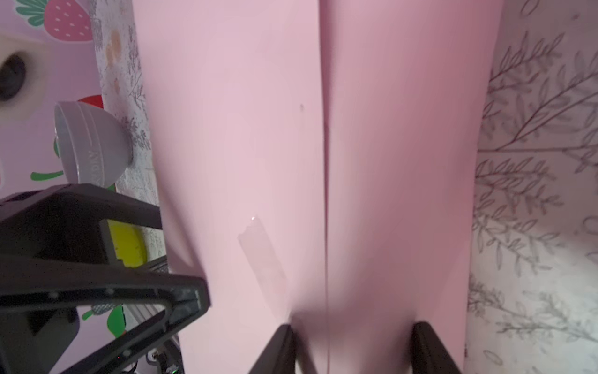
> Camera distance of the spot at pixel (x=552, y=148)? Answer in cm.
9.6
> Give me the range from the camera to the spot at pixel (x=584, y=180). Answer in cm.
9.1
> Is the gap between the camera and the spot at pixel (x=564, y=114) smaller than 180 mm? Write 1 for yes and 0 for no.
1
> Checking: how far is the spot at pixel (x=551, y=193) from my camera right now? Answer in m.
0.099
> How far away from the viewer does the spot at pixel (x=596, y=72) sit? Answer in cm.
8.2
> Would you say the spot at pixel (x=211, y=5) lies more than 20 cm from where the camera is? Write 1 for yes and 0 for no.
0
